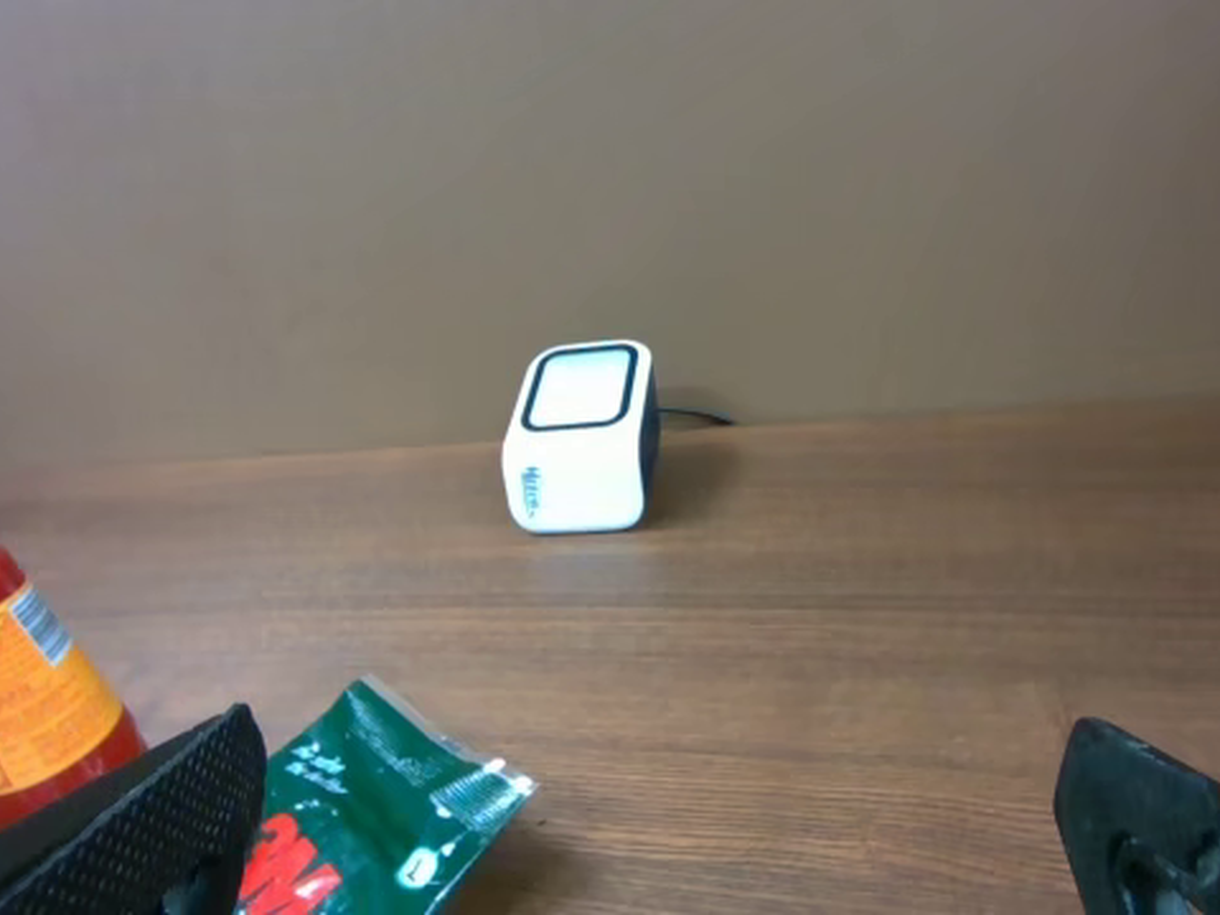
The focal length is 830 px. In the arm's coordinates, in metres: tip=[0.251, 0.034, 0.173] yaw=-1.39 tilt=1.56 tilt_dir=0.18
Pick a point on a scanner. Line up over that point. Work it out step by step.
Scanner: pixel (580, 438)
Where the gripper would land: below the picture
Gap right in the picture ≈ -0.072 m
Gap up in the picture ≈ 0.401 m
Picture right, in the arm's axes = (cos(yaw), sin(yaw)) = (cos(-1.39), sin(-1.39)) = (0.180, -0.984)
Picture up, in the arm's axes = (-sin(yaw), cos(yaw)) = (0.984, 0.180)
Move = gap right * picture right + gap up * picture up = -0.072 * (0.180, -0.984) + 0.401 * (0.984, 0.180) = (0.382, 0.143) m
Target = tip + move = (0.251, 0.034) + (0.382, 0.143) = (0.633, 0.177) m
Distance to move = sqrt(0.382^2 + 0.143^2) = 0.408 m
Lined up before the move (within 0.02 m)? 0.408 >= 0.02, so no
